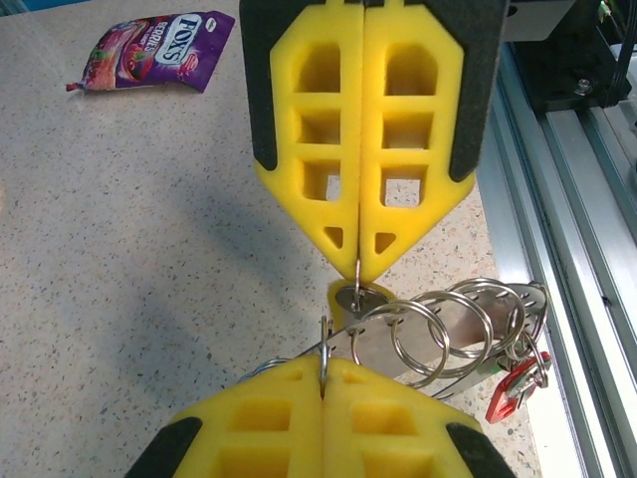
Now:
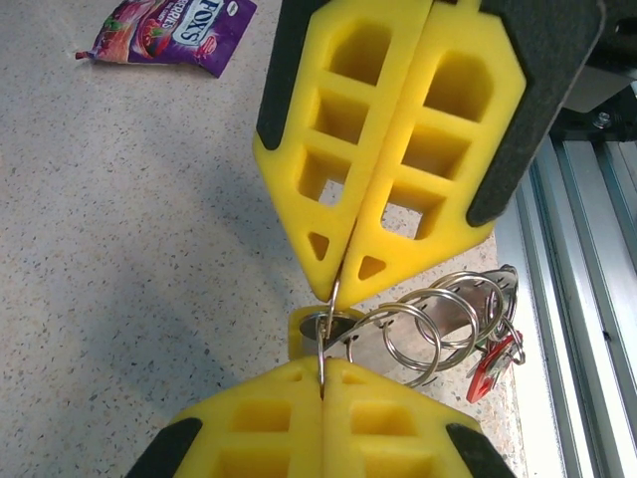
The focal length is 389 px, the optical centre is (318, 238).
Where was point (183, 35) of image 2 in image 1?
[165, 55]
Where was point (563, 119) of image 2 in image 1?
[544, 91]
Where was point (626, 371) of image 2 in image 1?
[629, 334]
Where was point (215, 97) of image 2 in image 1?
[201, 111]
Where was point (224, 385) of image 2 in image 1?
[226, 386]
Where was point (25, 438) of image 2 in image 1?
[42, 456]
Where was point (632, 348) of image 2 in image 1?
[633, 309]
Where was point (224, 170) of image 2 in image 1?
[214, 180]
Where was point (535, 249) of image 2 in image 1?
[527, 222]
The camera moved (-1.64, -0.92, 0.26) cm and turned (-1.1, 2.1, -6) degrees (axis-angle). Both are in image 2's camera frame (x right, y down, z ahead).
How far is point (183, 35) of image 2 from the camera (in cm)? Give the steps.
In image 1: (165, 55)
Lens distortion: small
Without the rotation = (165, 55) rotated by (1.1, -2.1, 6) degrees = (168, 27)
Parallax in x = 168 - 183 = -15 px
Pixels from centre = 168 - 318 = -150 px
Depth = (focal length * move right - pixels from centre * move ahead) / parallax = (389 * (-1.64) - (-150) * 0.26) / (-15) = (-637.96 - (-39)) / (-15) = -598.96 / (-15) = 39.9 cm
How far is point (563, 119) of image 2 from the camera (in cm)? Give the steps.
In image 1: (544, 91)
Lens distortion: small
Without the rotation = (544, 91) rotated by (1.1, -2.1, 6) degrees = (541, 109)
Parallax in x = 541 - 563 = -22 px
Pixels from centre = 541 - 318 = 223 px
Depth = (focal length * move right - pixels from centre * move ahead) / parallax = (389 * (-1.64) - 223 * 0.26) / (-22) = (-637.96 - 57.98) / (-22) = -695.94 / (-22) = 31.6 cm
